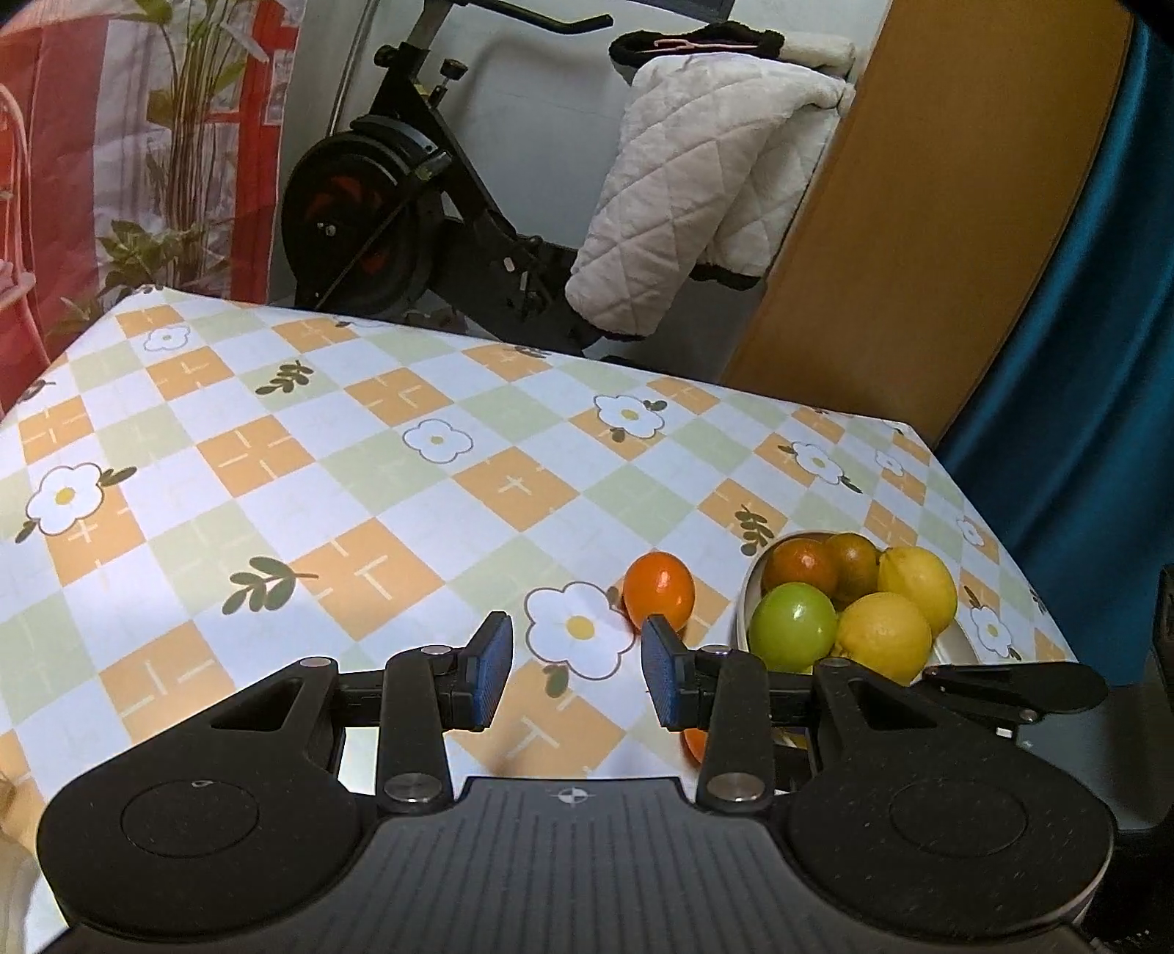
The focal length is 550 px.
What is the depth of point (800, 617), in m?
0.248
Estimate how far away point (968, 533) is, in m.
0.458
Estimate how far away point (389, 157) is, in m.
0.922
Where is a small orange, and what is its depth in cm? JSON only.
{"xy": [658, 584], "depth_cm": 26.0}
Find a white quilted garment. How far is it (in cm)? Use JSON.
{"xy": [723, 137], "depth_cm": 61.3}
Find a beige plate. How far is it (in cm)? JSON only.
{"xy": [952, 647], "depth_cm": 30.1}
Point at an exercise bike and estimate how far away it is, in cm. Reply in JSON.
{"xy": [368, 233], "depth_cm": 103.3}
